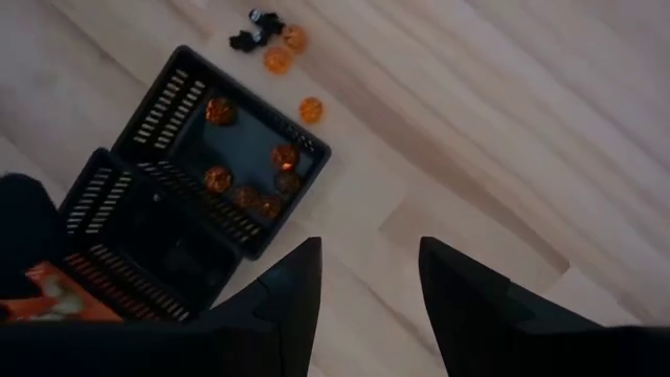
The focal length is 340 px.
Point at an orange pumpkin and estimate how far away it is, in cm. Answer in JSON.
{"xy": [294, 36], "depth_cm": 31.6}
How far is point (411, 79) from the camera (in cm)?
31.2
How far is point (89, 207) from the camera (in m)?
0.303
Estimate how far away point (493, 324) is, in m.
0.062
